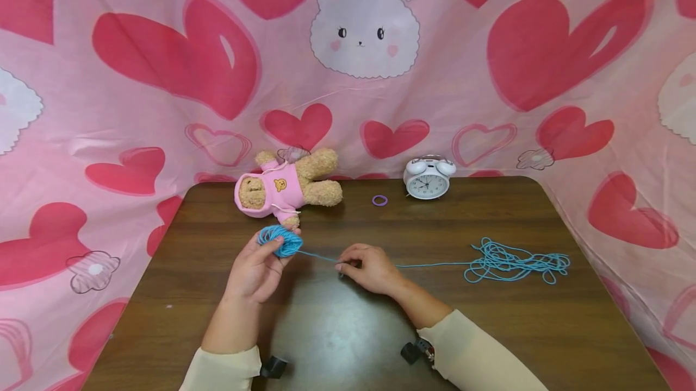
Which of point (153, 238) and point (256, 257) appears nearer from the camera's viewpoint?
point (256, 257)

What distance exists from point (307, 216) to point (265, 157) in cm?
19.8

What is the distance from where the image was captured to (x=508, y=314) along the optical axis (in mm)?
487

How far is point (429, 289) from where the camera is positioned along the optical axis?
0.525 metres

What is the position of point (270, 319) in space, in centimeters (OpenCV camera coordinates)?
(-16.0, 28.6, 51.8)

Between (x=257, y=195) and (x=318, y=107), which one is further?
(x=257, y=195)

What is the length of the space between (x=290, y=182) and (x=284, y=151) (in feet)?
0.309

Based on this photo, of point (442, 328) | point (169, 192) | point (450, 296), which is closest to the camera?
point (442, 328)

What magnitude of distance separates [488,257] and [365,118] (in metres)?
0.436

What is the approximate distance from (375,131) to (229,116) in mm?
307

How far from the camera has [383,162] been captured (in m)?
0.645

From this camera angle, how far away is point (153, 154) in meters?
0.540

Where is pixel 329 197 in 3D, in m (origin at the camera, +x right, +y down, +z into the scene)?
(-0.044, 0.007, 0.567)

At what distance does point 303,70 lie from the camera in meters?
0.445

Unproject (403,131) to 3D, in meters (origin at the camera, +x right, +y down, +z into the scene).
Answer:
(0.120, -0.154, 0.557)

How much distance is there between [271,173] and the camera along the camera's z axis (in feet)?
2.077

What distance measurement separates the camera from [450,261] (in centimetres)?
56.6

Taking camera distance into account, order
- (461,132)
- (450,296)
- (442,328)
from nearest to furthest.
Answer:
(442,328)
(450,296)
(461,132)

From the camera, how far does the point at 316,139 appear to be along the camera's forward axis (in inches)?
24.45

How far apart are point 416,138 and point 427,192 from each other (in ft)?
0.541

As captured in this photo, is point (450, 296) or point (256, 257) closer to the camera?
point (256, 257)

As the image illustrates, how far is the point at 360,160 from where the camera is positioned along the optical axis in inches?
25.14

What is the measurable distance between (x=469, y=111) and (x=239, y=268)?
1.801 feet
